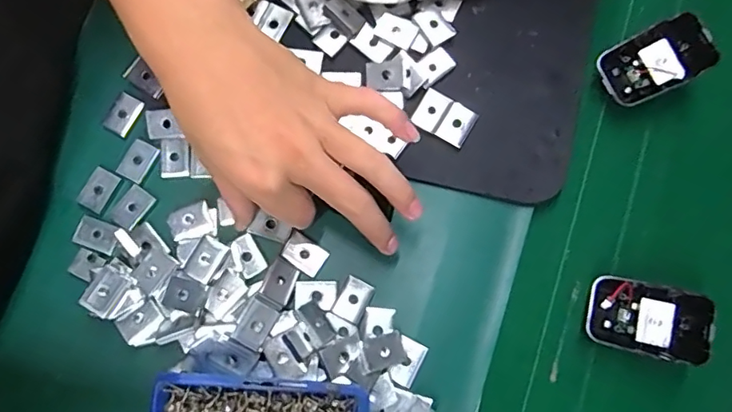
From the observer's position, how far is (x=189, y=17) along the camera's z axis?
26.1 centimetres

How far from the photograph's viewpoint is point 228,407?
292mm

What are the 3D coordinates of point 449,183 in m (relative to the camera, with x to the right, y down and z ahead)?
(0.058, -0.016, 0.363)

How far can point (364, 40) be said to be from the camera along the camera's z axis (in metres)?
0.372

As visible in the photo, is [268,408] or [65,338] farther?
[65,338]

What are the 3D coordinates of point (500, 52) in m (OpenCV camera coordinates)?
(0.097, -0.111, 0.378)

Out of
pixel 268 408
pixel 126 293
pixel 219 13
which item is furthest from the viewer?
pixel 126 293

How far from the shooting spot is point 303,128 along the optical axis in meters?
0.275

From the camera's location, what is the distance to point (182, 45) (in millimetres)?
261

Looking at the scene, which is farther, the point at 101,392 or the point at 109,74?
the point at 109,74

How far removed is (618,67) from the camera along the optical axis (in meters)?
0.377

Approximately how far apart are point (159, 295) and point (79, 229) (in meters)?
0.074

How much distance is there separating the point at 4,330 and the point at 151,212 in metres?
0.121

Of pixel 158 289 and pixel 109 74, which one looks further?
pixel 109 74

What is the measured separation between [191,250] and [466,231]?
0.185 meters

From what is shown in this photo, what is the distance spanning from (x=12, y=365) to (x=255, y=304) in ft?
0.553

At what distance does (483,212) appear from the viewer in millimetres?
359

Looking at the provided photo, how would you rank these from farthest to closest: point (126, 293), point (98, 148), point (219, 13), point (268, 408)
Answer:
point (98, 148), point (126, 293), point (268, 408), point (219, 13)

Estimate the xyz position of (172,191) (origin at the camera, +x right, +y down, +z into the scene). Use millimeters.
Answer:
(-132, -10, 359)

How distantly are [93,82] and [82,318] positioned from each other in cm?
17.0

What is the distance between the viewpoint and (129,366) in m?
0.345

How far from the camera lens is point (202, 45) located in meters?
0.262

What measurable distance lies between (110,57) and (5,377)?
0.758 feet
